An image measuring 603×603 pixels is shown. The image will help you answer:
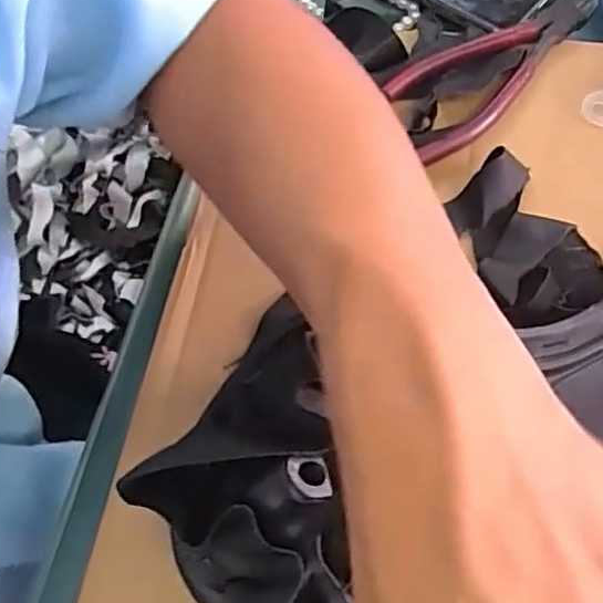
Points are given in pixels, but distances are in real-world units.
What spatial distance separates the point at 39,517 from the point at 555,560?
1.166ft

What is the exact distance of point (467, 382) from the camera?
137 mm

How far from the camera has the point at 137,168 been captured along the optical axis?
114.7 cm

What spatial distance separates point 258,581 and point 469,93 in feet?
0.79

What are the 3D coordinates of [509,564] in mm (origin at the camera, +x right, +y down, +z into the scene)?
(39, 47, 126)

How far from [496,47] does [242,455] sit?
25.6cm

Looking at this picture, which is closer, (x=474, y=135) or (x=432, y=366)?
(x=432, y=366)

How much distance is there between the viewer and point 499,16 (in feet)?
1.18

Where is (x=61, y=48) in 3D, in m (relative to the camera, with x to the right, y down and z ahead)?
(-0.076, -0.083, 0.223)

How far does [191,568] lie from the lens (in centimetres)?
22.6

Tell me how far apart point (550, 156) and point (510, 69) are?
0.06 meters

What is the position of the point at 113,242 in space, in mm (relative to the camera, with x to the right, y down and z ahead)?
(-296, -104, 1151)

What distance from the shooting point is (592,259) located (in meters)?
0.29

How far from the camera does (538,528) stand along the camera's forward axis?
128mm

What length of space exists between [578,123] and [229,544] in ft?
0.83

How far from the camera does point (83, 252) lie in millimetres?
1164

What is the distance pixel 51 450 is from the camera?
16.67 inches

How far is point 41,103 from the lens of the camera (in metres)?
0.24

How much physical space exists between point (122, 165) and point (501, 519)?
109.4 centimetres
